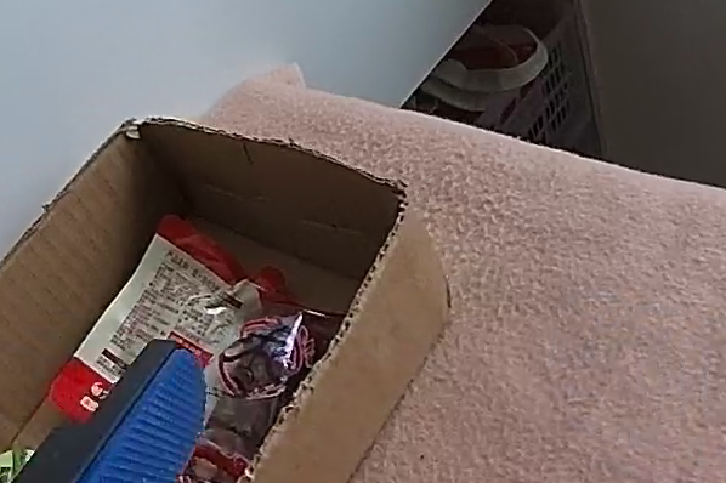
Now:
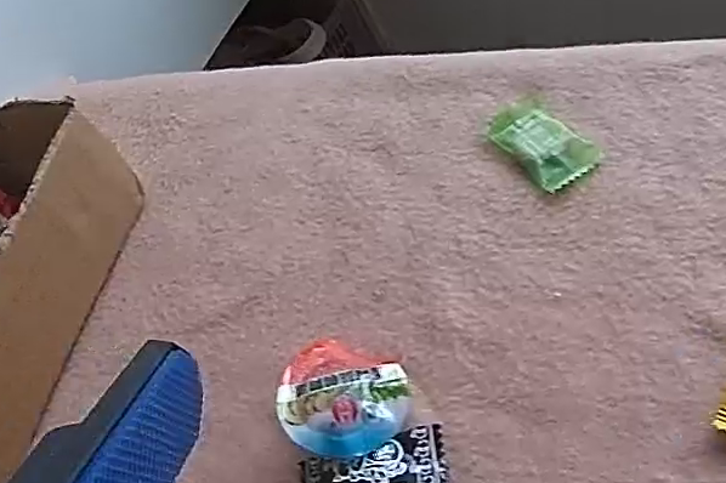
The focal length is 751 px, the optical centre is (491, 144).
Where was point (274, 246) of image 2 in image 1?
[665, 451]
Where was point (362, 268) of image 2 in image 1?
out of view
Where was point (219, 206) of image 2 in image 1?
[576, 367]
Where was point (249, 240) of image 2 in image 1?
[626, 432]
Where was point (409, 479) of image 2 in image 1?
out of view
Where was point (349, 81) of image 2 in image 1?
out of view
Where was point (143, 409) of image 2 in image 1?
on the gripper
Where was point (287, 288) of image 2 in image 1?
out of view
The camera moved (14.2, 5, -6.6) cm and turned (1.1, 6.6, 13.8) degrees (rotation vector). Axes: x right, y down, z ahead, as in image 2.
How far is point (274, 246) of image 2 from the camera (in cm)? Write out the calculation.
Same point in image 1: (665, 451)
Lens distortion: too large to triangulate
Depth by eye ~ 29.6 cm
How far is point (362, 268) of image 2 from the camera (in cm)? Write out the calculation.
Same point in image 1: out of view, so can't triangulate
Depth by eye ~ 27.5 cm
